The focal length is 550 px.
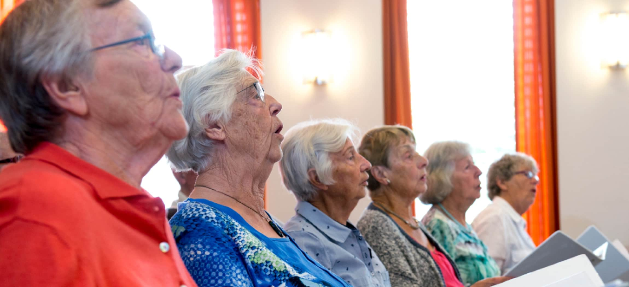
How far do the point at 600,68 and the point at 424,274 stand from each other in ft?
12.2

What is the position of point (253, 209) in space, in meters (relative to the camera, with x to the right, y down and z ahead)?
(-0.18, 0.20, 1.62)

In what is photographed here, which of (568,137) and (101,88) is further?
(568,137)

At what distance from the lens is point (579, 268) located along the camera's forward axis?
160cm

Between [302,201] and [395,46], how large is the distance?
3.10 metres

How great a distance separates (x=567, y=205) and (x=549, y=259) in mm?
2977

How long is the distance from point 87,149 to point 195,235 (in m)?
0.49

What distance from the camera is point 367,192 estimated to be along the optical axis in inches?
187

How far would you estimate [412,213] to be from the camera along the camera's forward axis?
5098 mm

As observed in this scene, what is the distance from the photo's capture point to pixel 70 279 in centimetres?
74

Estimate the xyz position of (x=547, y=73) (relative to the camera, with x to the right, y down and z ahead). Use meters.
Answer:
(2.17, -0.65, 5.11)

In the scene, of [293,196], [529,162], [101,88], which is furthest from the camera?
[293,196]

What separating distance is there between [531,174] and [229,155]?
2966 mm

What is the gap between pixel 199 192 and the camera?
1.59 meters

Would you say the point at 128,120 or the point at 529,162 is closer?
the point at 128,120

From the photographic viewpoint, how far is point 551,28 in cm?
514

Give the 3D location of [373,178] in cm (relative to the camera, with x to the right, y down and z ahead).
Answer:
(30, 18, 280)

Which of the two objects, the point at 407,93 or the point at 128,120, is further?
the point at 407,93

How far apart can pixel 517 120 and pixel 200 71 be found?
420cm

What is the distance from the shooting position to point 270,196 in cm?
506

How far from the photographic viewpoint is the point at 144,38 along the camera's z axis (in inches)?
38.3

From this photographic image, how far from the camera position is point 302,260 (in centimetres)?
159

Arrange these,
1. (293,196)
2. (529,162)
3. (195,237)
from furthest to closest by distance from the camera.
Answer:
1. (293,196)
2. (529,162)
3. (195,237)
